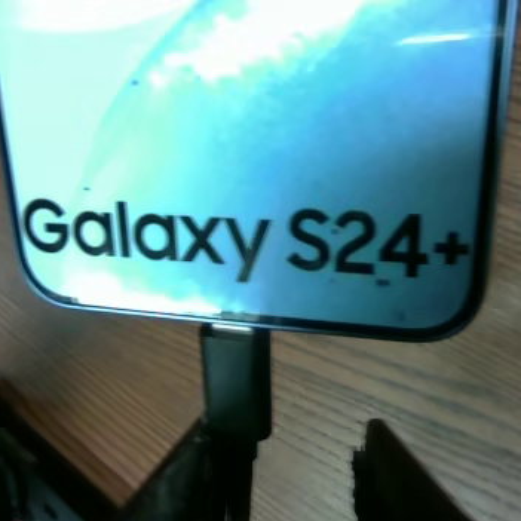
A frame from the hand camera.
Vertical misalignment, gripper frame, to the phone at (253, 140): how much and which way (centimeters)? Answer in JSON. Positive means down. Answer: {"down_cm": -6.0}
